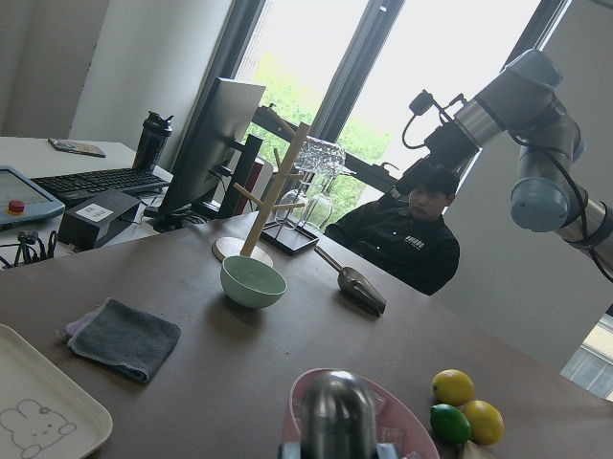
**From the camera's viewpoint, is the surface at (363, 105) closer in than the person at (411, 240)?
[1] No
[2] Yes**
[1] No

